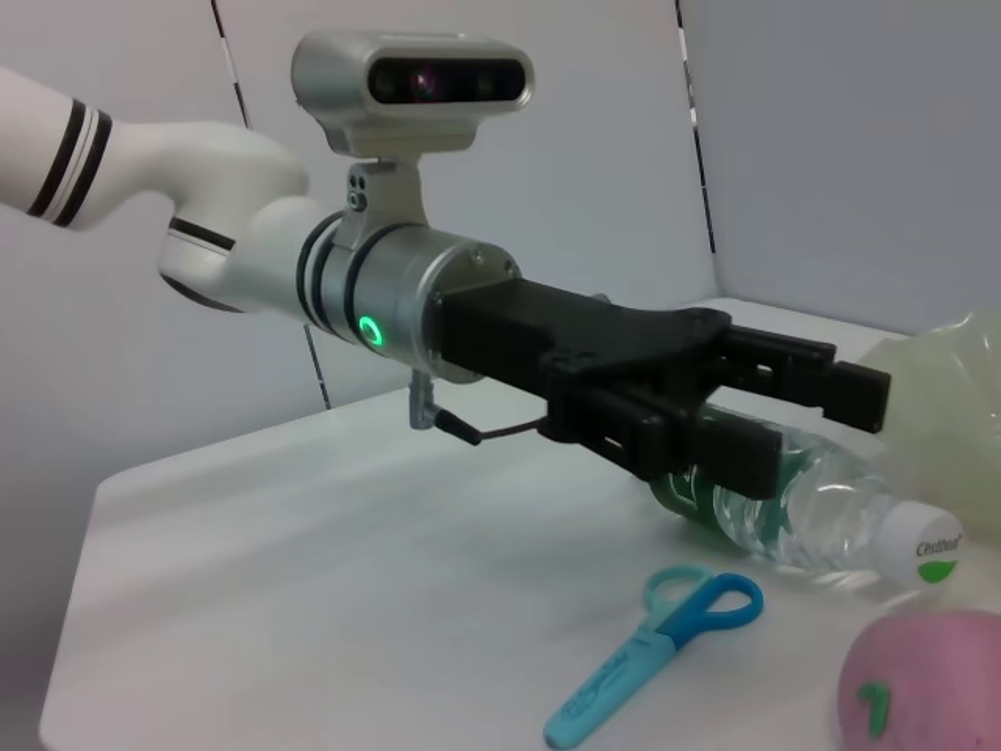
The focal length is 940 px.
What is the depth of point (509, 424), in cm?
70.1
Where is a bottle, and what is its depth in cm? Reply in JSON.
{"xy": [835, 517], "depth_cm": 38.7}
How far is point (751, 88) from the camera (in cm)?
80.2
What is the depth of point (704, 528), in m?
0.48
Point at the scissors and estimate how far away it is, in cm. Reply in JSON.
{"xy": [676, 621], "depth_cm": 39.1}
